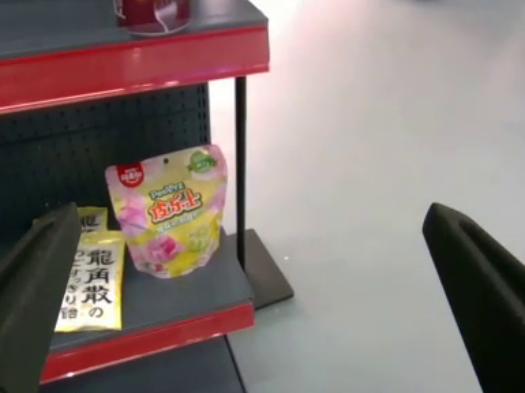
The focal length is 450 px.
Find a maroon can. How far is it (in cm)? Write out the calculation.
Position in the image: (152, 10)
Endpoints: (116, 12), (190, 12)
Size in pixels = 190 - 116 = 74 px
Physical size: about 6.1 cm
Distance from the camera = focal length * physical size / size in pixels = 450 * 6.1 / 74 = 37.1 cm
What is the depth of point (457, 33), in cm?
251.6
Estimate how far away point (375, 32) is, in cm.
249.5
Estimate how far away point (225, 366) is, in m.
1.069
